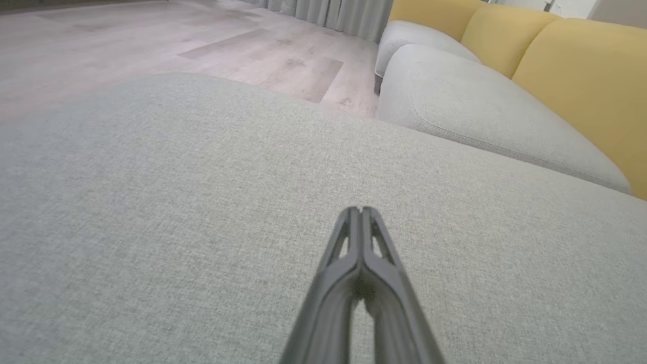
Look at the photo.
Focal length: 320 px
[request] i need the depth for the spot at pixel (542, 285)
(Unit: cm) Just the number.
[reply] 21.9
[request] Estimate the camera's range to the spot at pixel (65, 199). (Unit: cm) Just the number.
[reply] 21.3
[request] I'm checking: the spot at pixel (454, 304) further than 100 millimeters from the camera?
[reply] Yes
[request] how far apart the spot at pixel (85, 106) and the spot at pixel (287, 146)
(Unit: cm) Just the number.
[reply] 19.7
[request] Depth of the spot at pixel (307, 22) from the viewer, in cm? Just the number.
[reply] 336.7
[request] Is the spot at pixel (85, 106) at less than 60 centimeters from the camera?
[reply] Yes
